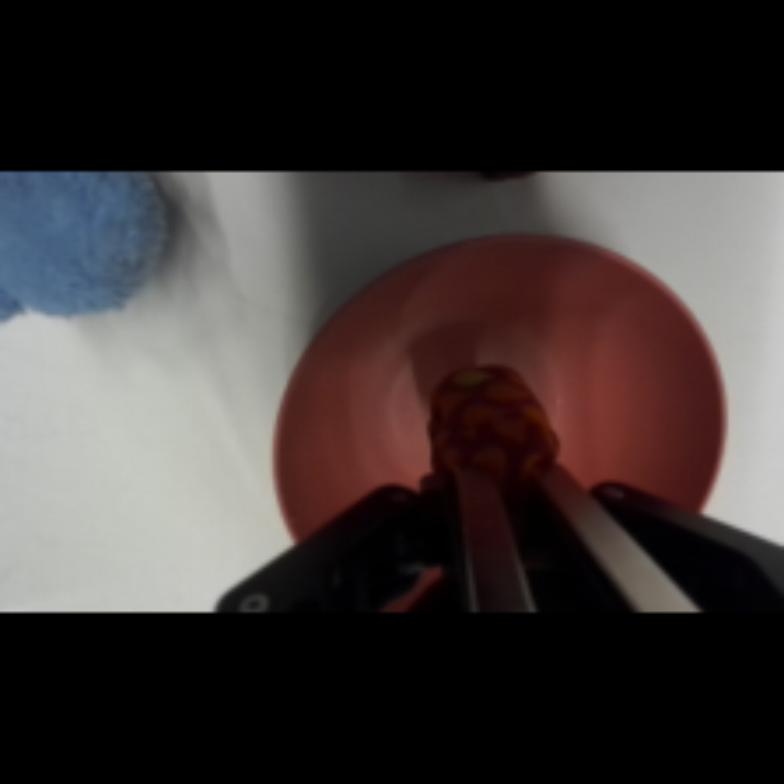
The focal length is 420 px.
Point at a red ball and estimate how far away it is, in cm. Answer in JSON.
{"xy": [491, 421], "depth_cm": 12.1}
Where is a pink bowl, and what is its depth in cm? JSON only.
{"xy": [603, 351], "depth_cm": 18.7}
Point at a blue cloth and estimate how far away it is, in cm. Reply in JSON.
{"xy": [78, 239], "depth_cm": 13.0}
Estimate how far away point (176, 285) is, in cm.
19.5
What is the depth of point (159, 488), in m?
0.230
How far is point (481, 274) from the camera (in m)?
0.167
